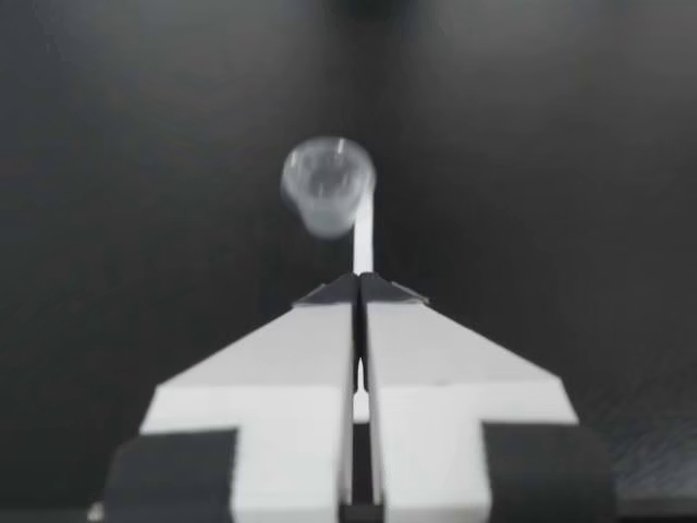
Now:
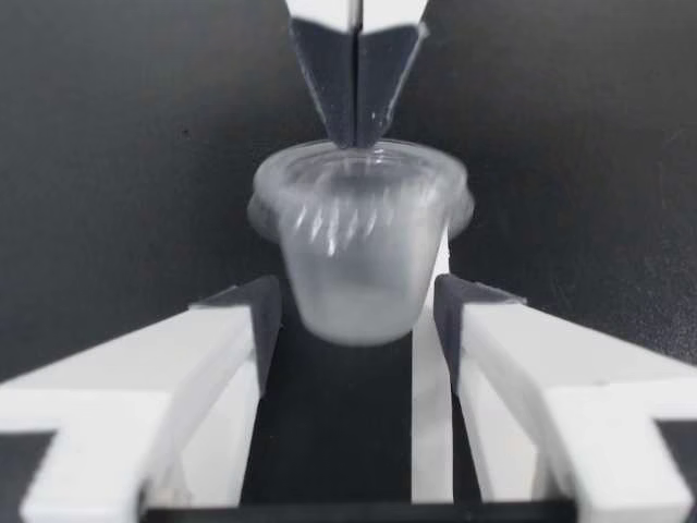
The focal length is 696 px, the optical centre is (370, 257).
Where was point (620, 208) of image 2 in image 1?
[450, 182]
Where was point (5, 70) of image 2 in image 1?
[162, 126]
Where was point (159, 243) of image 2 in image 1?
[240, 196]
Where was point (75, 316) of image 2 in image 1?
[203, 225]
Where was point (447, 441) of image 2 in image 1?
[369, 268]
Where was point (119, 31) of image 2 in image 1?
[216, 109]
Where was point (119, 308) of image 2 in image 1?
[223, 222]
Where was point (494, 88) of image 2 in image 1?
[396, 133]
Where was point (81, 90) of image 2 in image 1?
[199, 135]
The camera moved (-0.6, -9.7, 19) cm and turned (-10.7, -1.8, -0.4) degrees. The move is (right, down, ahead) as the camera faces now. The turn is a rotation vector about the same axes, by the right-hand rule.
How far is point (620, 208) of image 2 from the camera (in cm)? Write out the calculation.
Same point in image 1: (450, 182)
Lens distortion: small
Without the rotation = (450, 182) rotated by (10.7, 1.8, 0.4) degrees = (477, 46)
Disparity in y = 46 − 208 = -162 px
Pixels from centre = 46 − 257 = -211 px
Depth = (focal length × move down − pixels from centre × move ahead) / disparity = (696 × (-9.7) − (-211) × 19) / (-162) = (-6751.2 − (-4009)) / (-162) = -2742.2 / (-162) = 16.9 cm
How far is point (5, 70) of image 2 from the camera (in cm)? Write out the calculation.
Same point in image 1: (162, 126)
Lens distortion: small
Without the rotation = (162, 126) rotated by (10.7, 1.8, 0.4) degrees = (176, -15)
Disparity in x = 176 − 5 = 171 px
Pixels from centre = 176 − 370 = -194 px
Depth = (focal length × move right − pixels from centre × move ahead) / disparity = (696 × (-0.6) − (-194) × 19) / 171 = (-417.6 − (-3686)) / 171 = 3268.4 / 171 = 19.1 cm
